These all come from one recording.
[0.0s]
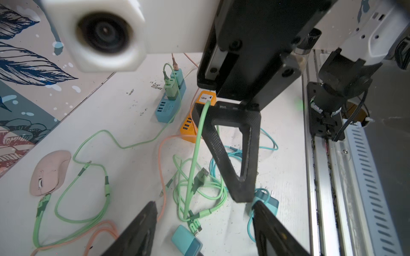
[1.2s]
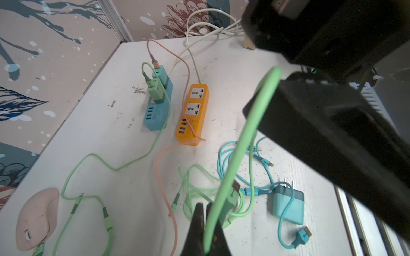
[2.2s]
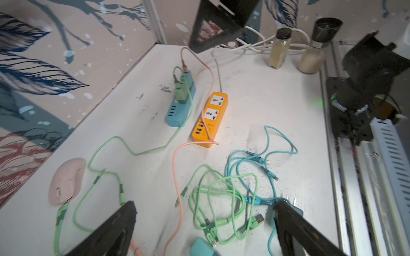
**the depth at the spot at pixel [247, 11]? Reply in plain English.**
Its depth is about 17.9 cm.

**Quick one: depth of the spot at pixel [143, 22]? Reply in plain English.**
I'd say 68.8 cm.

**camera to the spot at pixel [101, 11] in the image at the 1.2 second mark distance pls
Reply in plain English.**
Depth: 60.6 cm.

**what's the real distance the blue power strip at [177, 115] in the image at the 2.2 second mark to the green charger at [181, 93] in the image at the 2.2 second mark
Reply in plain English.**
About 5.8 cm apart.

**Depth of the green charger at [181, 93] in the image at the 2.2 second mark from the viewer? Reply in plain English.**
About 39.2 cm.

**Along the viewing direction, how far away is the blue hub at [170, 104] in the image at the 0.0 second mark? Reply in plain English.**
About 42.6 cm.

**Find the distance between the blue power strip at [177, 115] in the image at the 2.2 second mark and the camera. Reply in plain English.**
That's 40.1 cm.

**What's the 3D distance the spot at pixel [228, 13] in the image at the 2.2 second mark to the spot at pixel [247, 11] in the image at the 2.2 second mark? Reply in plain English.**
That's roughly 2.9 cm.

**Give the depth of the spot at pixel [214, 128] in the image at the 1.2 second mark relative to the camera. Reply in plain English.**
35.1 cm, roughly.

